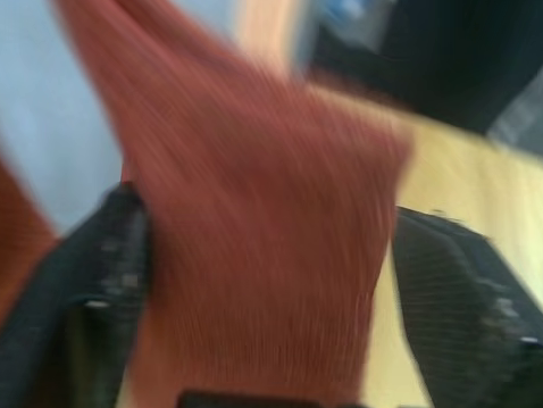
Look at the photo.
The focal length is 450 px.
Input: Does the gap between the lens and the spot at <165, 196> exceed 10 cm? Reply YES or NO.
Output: NO
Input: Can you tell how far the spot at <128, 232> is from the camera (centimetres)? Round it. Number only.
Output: 7
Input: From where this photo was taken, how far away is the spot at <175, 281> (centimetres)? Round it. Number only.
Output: 9
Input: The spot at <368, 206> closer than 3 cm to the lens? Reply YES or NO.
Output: NO
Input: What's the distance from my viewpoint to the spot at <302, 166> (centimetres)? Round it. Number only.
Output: 8
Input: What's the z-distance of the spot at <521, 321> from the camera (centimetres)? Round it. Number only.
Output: 7
